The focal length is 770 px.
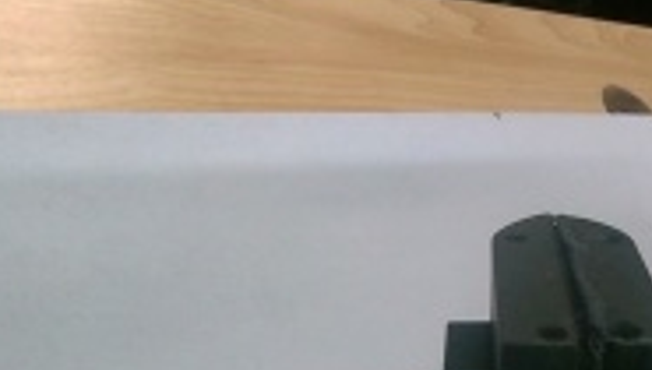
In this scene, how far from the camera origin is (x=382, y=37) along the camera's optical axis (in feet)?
1.219

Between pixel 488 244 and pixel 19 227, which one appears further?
pixel 488 244

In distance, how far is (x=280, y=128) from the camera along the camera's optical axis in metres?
0.267

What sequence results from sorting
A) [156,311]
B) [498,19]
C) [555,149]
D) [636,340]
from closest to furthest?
[636,340], [156,311], [555,149], [498,19]

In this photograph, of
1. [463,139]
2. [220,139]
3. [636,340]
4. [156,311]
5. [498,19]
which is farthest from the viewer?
[498,19]

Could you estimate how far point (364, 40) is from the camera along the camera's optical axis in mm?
363

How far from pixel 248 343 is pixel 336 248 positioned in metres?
0.048

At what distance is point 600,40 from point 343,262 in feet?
1.053

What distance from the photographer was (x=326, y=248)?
0.240 metres

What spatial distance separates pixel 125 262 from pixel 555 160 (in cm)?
19.7

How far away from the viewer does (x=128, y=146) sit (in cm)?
23.5

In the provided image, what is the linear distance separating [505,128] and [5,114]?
0.628 feet

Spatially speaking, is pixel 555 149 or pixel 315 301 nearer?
pixel 315 301

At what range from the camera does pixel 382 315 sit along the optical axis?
23.1cm

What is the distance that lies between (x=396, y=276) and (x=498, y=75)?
18.9 centimetres

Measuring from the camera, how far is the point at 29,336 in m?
0.185

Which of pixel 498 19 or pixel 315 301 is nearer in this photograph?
pixel 315 301

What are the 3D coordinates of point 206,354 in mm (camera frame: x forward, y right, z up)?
(200, -30, -43)

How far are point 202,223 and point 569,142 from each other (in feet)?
0.624

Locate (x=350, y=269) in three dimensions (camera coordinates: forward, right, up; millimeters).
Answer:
(238, 8, -26)

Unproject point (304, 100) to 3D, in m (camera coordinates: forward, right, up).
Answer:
(0.319, -0.007, 0.033)

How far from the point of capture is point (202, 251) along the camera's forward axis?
22.0cm

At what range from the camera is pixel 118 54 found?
0.950ft
